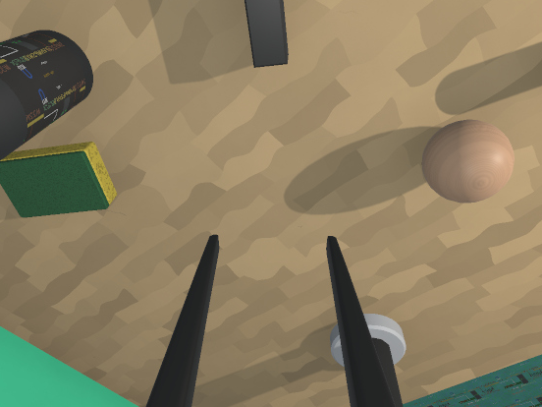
From the camera, how far is the sponge at <56, 180>?
359 mm.
What is the distance between the camera and the ball at <467, 161>?
The camera is 286 mm from the ball at <467, 161>.
Of the spot at pixel <458, 246> and the block at <265, 13>, which has the smaller depth?
The block at <265, 13> is the nearer one.
Work out how far the bottle at <17, 92> is from the camera's viewpoint.
The depth is 242 mm.
How far away from the viewer does the spot at pixel <176, 150> sit?
Its depth is about 364 mm.
Depth to the spot at pixel <59, 24>, please.
Around 308 mm.
Not the pixel distance, the real one: how far is the bottle at <17, 92> from the ball at <467, 161>?
Straight line: 306 mm.
